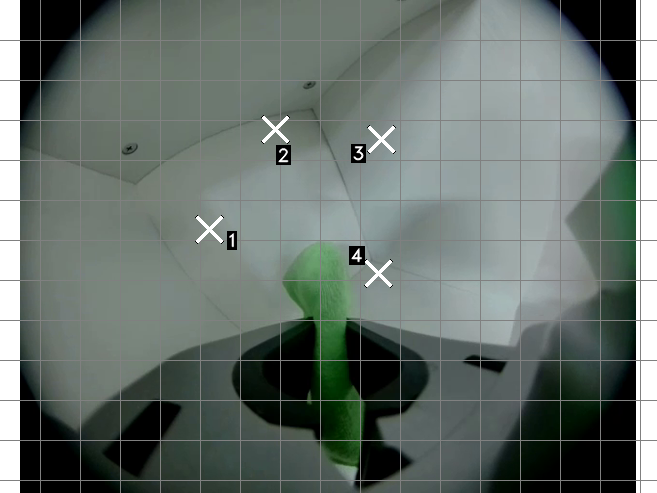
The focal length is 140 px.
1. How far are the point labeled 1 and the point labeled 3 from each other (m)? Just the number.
0.224
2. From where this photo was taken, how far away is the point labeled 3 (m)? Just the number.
0.137
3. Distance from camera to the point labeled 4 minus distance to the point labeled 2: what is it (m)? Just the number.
0.089
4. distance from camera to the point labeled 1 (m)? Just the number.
0.142
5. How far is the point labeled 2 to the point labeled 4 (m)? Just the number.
0.277
